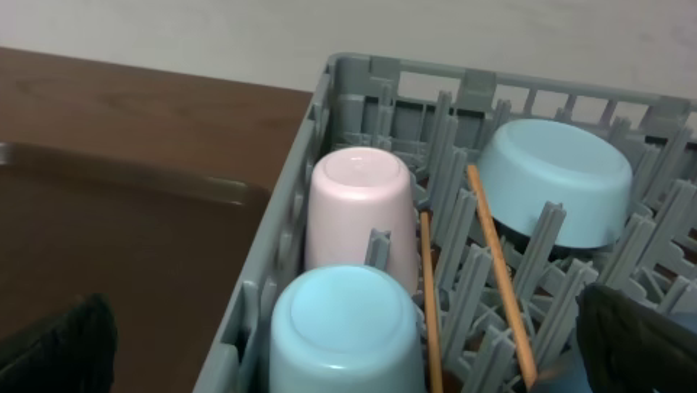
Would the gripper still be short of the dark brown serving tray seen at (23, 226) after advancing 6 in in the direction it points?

yep

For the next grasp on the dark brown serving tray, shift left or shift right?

left

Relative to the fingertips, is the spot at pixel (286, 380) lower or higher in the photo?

lower

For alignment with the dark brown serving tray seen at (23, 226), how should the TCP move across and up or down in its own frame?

left by 9.2 in; down by 4.7 in

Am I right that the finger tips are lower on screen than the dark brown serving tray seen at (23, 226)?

yep

